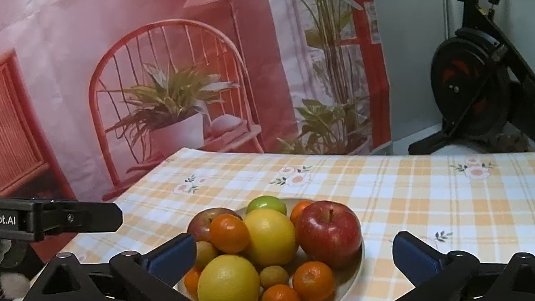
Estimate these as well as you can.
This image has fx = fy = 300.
Q1. how far away is the white plate from the camera in this shot
A rough figure will do.
A1. Close to 9 inches.

Q2. how far away is the exercise bike from the camera in this shot
A rough figure will do.
A2. Close to 37 inches.

Q3. how far away is the tablecloth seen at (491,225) from the camera in this shot
A rough figure will do.
A3. Close to 11 inches.

Q4. how far away is the red apple from the camera in this shot
A rough figure will do.
A4. Close to 10 inches.

Q5. Measured side to side, is the red apple larger than 5 inches? Write 1 for yes and 0 for no.
A5. 0

